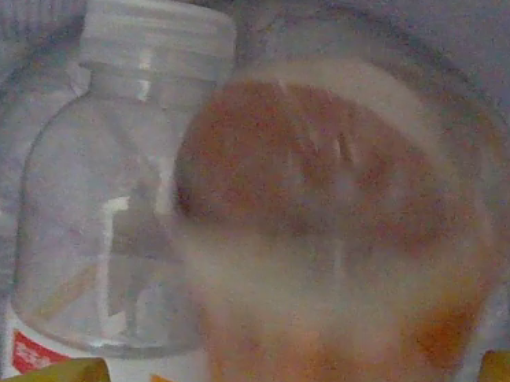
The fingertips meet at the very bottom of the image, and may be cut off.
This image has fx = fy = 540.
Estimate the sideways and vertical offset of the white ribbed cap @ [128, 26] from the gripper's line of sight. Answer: 4.2 cm to the left / 4.9 cm up.
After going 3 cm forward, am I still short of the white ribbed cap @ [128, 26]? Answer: Yes.
